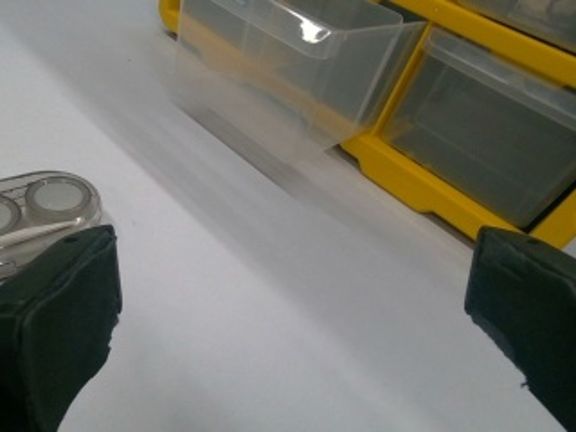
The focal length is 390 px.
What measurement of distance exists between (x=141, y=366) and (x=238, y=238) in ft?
0.28

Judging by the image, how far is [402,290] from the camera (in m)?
0.22

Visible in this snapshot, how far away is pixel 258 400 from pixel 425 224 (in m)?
0.18

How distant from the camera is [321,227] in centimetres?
23.6

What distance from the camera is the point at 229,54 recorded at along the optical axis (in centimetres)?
23.0

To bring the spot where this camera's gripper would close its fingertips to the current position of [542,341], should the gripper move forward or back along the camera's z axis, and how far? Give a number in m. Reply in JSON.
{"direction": "back", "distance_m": 0.037}

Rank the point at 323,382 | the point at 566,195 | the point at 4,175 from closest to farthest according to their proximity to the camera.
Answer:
the point at 323,382 < the point at 4,175 < the point at 566,195

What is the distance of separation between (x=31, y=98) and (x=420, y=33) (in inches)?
9.78

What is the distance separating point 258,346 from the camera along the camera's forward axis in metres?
0.16

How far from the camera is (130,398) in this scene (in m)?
0.13

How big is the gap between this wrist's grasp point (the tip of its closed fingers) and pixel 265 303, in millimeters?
76

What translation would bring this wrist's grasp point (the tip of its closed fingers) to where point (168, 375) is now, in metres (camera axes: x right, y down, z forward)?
(-0.045, 0.051, 0.029)

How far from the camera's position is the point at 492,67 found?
229 millimetres

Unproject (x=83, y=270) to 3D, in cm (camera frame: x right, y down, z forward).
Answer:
(-3.9, 1.1, 7.2)

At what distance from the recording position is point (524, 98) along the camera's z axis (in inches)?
8.77

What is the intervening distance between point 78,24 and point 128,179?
0.737ft

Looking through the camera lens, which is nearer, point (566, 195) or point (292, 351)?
point (292, 351)

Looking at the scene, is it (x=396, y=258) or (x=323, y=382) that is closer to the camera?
(x=323, y=382)

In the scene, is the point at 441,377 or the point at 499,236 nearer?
the point at 499,236

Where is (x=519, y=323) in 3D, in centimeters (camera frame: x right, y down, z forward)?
(4.6, 2.1, 8.0)

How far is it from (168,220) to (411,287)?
13.8 centimetres

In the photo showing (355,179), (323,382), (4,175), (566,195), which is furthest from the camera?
(355,179)

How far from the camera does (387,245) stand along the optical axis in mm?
245

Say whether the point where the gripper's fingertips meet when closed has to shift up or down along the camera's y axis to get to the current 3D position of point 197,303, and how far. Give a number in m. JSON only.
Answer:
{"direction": "down", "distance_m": 0.030}

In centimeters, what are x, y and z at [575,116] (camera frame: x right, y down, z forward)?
(14.8, -5.2, 21.3)

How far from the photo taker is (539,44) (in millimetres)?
218

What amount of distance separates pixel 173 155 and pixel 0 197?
10.4 centimetres
